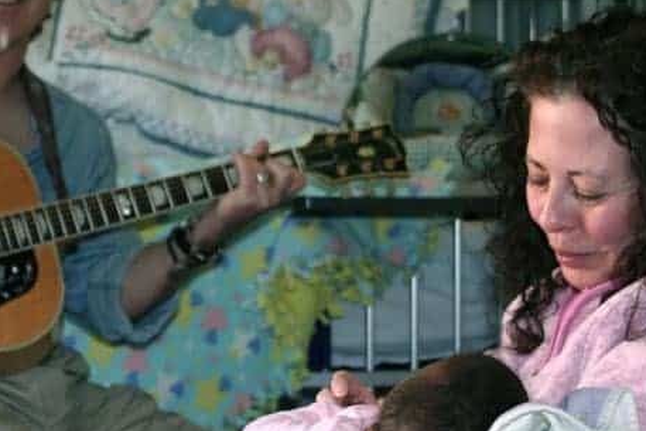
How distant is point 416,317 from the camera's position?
3026mm

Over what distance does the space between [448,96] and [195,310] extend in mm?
651

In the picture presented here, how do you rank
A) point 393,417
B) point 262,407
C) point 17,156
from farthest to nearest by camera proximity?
point 262,407 > point 17,156 > point 393,417

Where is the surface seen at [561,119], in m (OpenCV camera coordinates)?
(0.20, -0.08, 1.30)

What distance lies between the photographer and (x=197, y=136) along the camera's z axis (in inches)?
120

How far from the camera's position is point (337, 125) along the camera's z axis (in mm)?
3091

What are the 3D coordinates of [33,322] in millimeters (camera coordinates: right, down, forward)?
(-419, 156, 2214)

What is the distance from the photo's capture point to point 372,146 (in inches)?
98.0

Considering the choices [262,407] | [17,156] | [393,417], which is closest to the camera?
[393,417]

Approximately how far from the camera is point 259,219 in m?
3.00

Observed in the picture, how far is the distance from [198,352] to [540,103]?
177 cm

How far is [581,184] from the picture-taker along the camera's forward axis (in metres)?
1.28

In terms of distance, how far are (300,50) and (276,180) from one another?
0.73 meters

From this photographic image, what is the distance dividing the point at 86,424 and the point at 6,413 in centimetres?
13

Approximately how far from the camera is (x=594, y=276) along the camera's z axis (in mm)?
1331

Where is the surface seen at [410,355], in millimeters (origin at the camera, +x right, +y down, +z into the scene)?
(172, 276, 3071)

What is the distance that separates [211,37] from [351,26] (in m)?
0.28

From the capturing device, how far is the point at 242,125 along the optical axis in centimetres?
306

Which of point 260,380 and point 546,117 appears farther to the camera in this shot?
point 260,380

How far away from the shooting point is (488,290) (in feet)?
9.95

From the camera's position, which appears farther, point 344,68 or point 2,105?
point 344,68

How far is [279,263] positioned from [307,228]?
0.29ft
